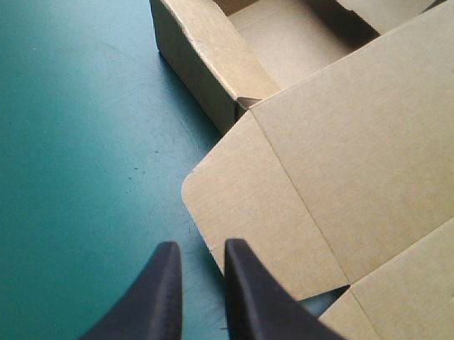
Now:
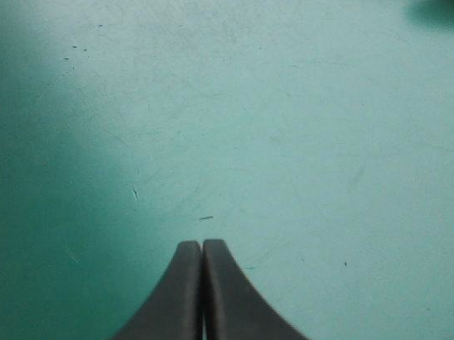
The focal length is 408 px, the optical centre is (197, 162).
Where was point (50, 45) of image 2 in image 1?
[117, 166]
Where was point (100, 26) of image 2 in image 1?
[155, 154]
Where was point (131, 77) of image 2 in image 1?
[176, 203]
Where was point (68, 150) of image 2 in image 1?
[128, 261]
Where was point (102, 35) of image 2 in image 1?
[156, 162]
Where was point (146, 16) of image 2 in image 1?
[190, 150]
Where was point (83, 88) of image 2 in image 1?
[140, 208]
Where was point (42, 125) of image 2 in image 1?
[109, 236]
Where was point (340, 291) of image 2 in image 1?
out of view
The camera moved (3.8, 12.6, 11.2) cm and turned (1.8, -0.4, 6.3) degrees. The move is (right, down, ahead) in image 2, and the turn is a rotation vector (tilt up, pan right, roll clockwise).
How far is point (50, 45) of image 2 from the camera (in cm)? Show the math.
In image 1: (117, 166)
Lens distortion: small
Without the rotation = (117, 166) rotated by (-1.8, 0.4, -6.3) degrees = (121, 187)
Disparity in y = 187 - 45 = 142 px
Pixels from centre = 187 - 162 = 25 px
Depth = (focal length × move down - pixels from centre × move ahead) / disparity = (408 × 12.6 - 25 × 11.2) / 142 = (5140.8 - 280) / 142 = 4860.8 / 142 = 34.2 cm
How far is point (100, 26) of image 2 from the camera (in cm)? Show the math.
In image 1: (155, 154)
Lens distortion: small
Without the rotation = (155, 154) rotated by (-1.8, 0.4, -6.3) degrees = (158, 171)
Disparity in y = 171 - 26 = 145 px
Pixels from centre = 171 - 162 = 9 px
Depth = (focal length × move down - pixels from centre × move ahead) / disparity = (408 × 12.6 - 9 × 11.2) / 145 = (5140.8 - 100.8) / 145 = 5040 / 145 = 34.8 cm
